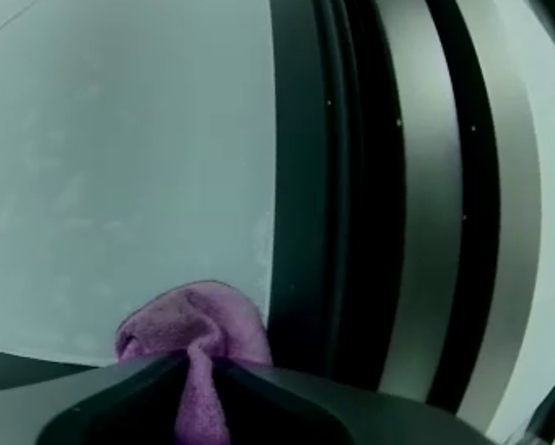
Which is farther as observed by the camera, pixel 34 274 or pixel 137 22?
pixel 137 22

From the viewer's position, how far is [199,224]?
0.132 metres

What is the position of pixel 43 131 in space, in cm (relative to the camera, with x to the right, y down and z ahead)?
(-13.2, -5.7, 9.8)

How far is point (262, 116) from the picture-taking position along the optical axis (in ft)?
0.474

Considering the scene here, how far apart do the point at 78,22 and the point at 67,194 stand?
12.1 cm

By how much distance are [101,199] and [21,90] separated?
0.095 meters

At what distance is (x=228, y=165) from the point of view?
5.46 inches

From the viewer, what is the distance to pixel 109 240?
11.3cm

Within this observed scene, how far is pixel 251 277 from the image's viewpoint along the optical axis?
138mm

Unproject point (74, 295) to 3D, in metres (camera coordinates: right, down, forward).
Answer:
(-0.113, 0.042, 0.104)

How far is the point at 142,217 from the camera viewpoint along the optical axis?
0.120 meters

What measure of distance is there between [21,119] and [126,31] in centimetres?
8.7

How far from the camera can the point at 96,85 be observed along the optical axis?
110 millimetres

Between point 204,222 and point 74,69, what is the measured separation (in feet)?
0.419

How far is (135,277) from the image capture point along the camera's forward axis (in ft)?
0.388

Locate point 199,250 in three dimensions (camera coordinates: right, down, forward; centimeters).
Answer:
(-4.3, 1.5, 13.2)

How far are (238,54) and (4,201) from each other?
0.568 ft

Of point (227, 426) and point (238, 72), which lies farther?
point (238, 72)

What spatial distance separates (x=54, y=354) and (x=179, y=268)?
0.102 meters

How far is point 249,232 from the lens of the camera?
0.141 m
